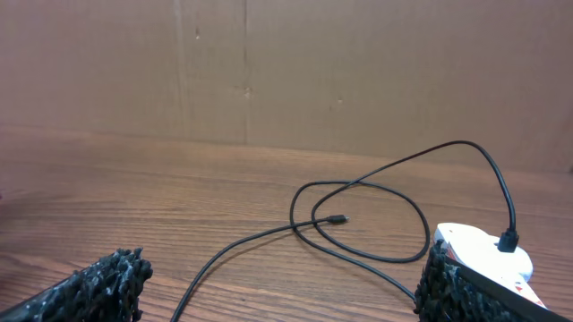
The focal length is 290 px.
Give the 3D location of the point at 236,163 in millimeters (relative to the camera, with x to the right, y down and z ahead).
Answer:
(-92, 7, 568)

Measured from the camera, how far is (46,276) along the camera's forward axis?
30.8 cm

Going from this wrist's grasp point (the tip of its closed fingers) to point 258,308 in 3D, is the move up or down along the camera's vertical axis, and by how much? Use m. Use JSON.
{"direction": "down", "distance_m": 0.112}

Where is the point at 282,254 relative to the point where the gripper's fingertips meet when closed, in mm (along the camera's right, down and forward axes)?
(-1, 80, 256)

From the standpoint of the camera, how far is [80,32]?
23.84 inches

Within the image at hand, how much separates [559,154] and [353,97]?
421 mm

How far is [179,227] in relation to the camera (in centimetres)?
38.9

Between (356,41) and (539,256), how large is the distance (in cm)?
42.8

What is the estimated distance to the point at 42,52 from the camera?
63.4 cm

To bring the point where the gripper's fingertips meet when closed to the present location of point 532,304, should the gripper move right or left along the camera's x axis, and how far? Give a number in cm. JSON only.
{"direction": "right", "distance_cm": 5.3}

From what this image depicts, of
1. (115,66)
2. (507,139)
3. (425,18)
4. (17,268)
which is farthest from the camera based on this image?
(115,66)

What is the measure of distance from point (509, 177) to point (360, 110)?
31.4cm

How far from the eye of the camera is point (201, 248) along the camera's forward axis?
14.01 inches

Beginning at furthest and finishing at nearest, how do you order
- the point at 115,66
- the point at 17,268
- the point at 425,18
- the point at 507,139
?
the point at 115,66 > the point at 507,139 > the point at 425,18 > the point at 17,268

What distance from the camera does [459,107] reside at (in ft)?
1.839

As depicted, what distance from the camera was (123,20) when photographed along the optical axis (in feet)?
1.915

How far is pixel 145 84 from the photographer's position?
631mm

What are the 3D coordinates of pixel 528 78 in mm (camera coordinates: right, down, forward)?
(446, -148, 524)

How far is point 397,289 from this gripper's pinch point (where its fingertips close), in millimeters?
269

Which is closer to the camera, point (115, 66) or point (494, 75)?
point (494, 75)

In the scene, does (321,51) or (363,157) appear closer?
(321,51)

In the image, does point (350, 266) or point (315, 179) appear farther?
point (315, 179)

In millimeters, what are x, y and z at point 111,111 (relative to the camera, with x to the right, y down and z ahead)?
(-398, -112, 667)

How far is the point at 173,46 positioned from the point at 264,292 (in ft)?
1.687

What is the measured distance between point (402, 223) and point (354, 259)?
0.367 ft

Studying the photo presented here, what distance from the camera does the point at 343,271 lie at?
0.331 metres

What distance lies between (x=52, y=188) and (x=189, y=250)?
292 mm
